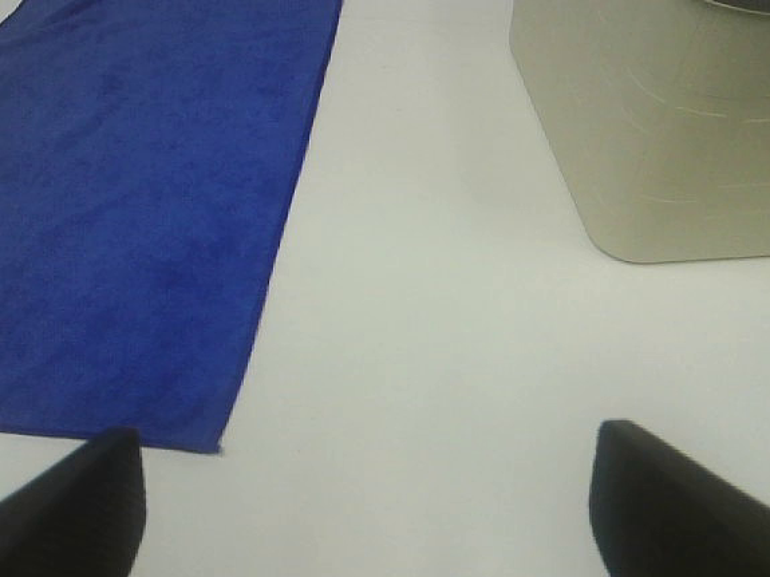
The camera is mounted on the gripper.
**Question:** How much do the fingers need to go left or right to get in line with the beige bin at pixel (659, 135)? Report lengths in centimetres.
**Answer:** right: 17.1 cm

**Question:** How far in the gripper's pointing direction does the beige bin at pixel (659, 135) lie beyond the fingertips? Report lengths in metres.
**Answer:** approximately 0.280 m

